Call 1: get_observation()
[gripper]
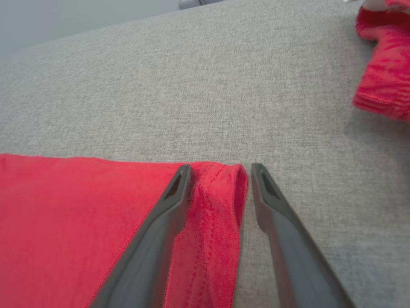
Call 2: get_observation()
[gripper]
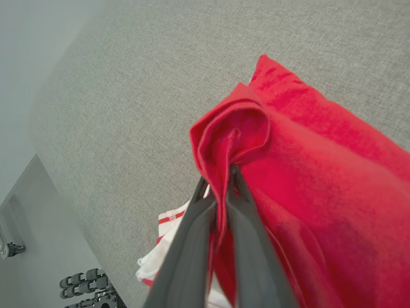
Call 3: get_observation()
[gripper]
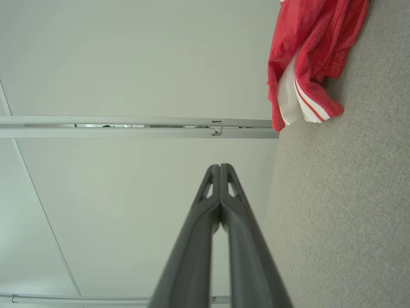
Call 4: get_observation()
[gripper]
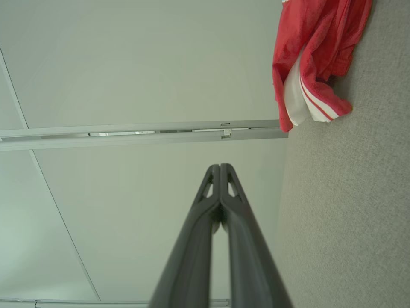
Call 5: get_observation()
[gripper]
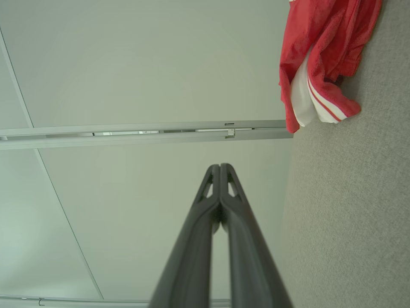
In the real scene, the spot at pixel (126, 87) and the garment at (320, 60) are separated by 65.7 cm, point to point.
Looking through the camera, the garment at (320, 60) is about 20.3 cm away.
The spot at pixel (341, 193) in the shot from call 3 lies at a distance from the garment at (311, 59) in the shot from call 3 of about 13.9 cm.
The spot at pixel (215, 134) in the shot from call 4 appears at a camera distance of 76.8 cm.
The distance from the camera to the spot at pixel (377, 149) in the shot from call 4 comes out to 16.2 cm.
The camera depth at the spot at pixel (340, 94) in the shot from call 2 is 14.5 cm.
